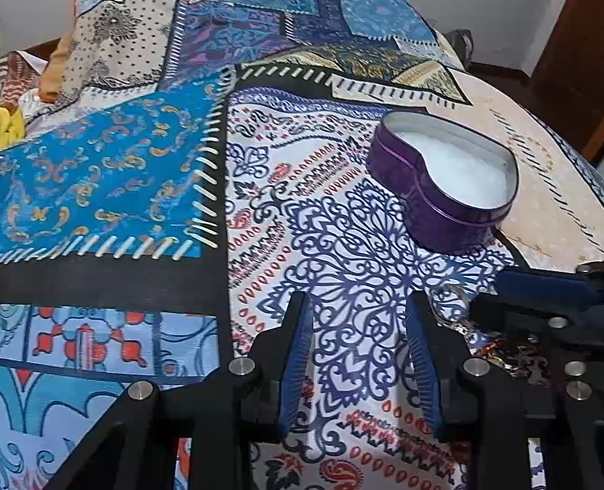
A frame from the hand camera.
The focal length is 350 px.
Which is closer to the camera if you compare the spot at (589, 300) and the spot at (548, 157)? Tell me briefly. Answer: Going with the spot at (589, 300).
Which is closer to the camera if you compare the spot at (374, 99) and the bedspread at pixel (95, 168)? Tell me briefly. Answer: Going with the bedspread at pixel (95, 168).
Which is closer to the camera if you compare the spot at (449, 109) and the spot at (353, 485)? Tell me briefly. Answer: Going with the spot at (353, 485).
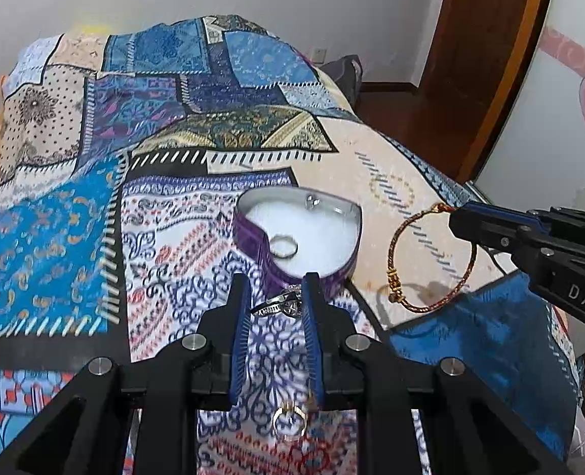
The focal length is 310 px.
Which is closer to the camera if you compare the purple heart-shaped tin at pixel (257, 240) and the spot at (253, 44)? Tell me briefly. Answer: Going with the purple heart-shaped tin at pixel (257, 240).
Which is closer to the camera if you compare the spot at (80, 216) and the spot at (235, 49)? Tell me briefly. Answer: Going with the spot at (80, 216).
Which is closer to the camera if you compare the spot at (242, 134) and the spot at (188, 199)? Tell me briefly. Answer: Going with the spot at (188, 199).
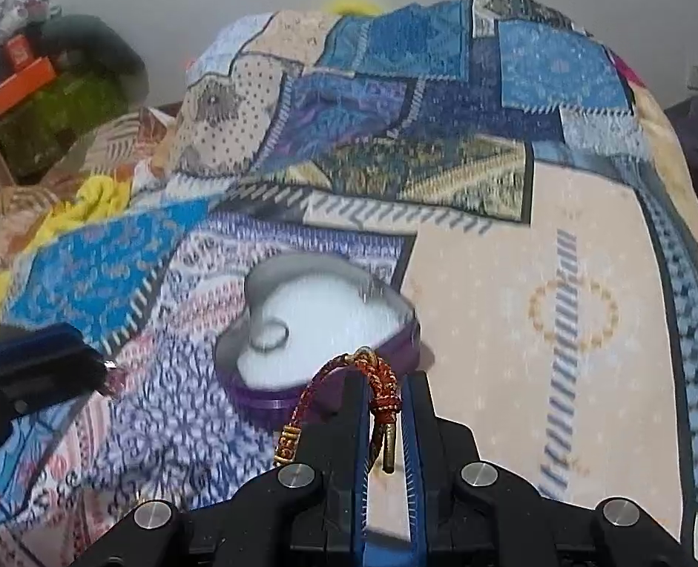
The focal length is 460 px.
Which is closer to the camera if you compare the spot at (301, 499) and the patchwork bedspread at pixel (576, 301)? Tell me briefly. Answer: Going with the spot at (301, 499).
Which is closer to the camera if you compare the spot at (455, 32) and the spot at (581, 108)? Tell me briefly. Answer: Going with the spot at (581, 108).
Which is closer to the camera if you compare the spot at (115, 4) and the spot at (361, 40)? Tell me briefly. Answer: Going with the spot at (361, 40).
